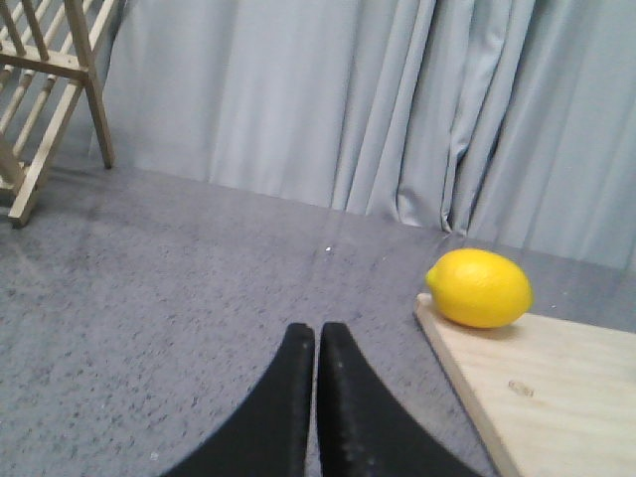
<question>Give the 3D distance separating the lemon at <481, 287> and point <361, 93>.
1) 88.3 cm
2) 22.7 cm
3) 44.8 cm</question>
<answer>3</answer>
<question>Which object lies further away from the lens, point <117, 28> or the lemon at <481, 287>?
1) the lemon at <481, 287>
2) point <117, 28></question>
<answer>2</answer>
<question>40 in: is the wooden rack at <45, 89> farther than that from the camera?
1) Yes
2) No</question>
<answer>2</answer>
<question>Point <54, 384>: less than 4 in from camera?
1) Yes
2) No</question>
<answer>2</answer>
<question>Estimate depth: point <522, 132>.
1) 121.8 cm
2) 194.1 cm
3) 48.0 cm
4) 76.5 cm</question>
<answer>4</answer>
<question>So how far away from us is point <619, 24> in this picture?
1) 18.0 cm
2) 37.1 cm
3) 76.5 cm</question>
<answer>3</answer>
